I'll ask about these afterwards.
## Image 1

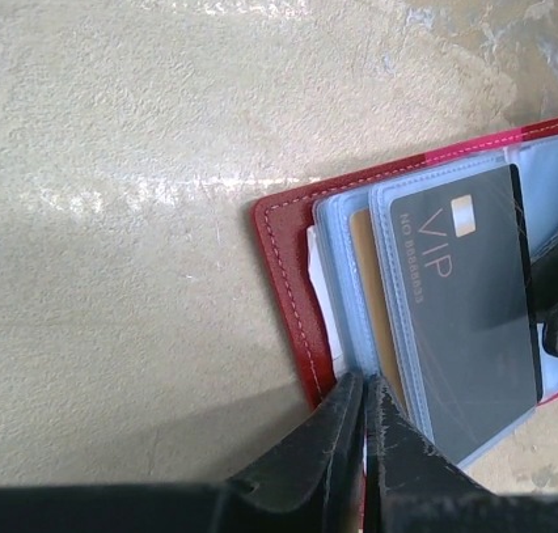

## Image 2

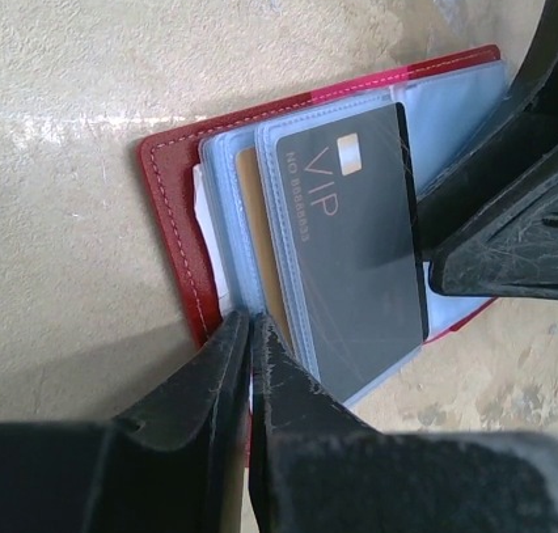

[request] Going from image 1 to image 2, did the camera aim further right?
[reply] Yes.
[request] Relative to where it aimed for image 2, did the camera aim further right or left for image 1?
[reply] Left.
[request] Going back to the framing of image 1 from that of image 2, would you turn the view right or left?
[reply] Left.
